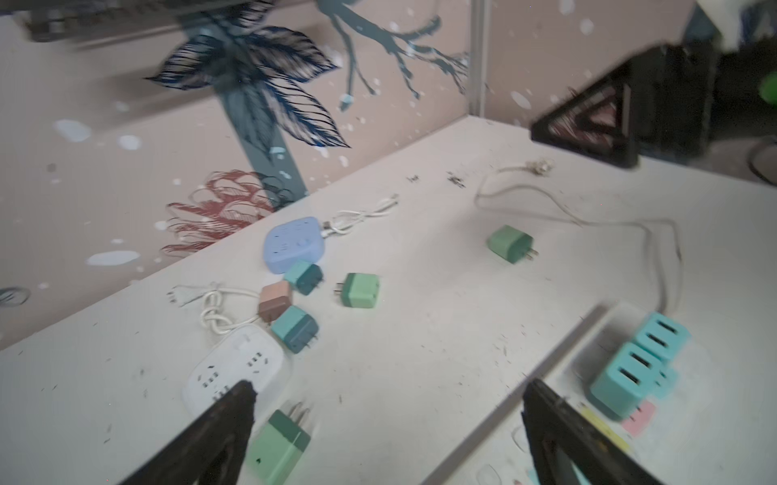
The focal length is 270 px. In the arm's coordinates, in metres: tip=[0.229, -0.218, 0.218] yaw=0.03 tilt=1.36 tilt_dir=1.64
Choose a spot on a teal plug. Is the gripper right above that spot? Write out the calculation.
Teal plug: at (303, 275)
Going straight down, the gripper lands: below the picture
Offset right in the picture ≈ -0.153 m
Offset up in the picture ≈ 0.243 m
Picture right, in the arm's axes = (cos(yaw), sin(yaw)) = (cos(0.03), sin(0.03)) = (1.000, 0.030)
Picture up, in the arm's axes = (-sin(yaw), cos(yaw)) = (-0.030, 1.000)
Move = offset right × picture right + offset up × picture up = -0.153 × (1.000, 0.030) + 0.243 × (-0.030, 1.000) = (-0.160, 0.238) m
New position = tip + move = (0.229, -0.218) + (-0.160, 0.238) = (0.069, 0.020) m
Distance to move = √((-0.160)² + 0.238²) = 0.287 m
Lined up (within 0.02 m)? 0.287 ≥ 0.02, so no
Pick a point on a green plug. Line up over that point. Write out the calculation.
Green plug: at (511, 243)
Going straight down, the gripper lands: below the picture
Offset right in the picture ≈ 0.152 m
Offset up in the picture ≈ 0.251 m
Picture right, in the arm's axes = (cos(yaw), sin(yaw)) = (cos(0.03), sin(0.03)) = (1.000, 0.030)
Picture up, in the arm's axes = (-sin(yaw), cos(yaw)) = (-0.030, 1.000)
Move = offset right × picture right + offset up × picture up = 0.152 × (1.000, 0.030) + 0.251 × (-0.030, 1.000) = (0.144, 0.256) m
New position = tip + move = (0.229, -0.218) + (0.144, 0.256) = (0.373, 0.038) m
Distance to move = √(0.144² + 0.256²) = 0.294 m
Already lined up (within 0.02 m)? 0.294 ≥ 0.02, so no
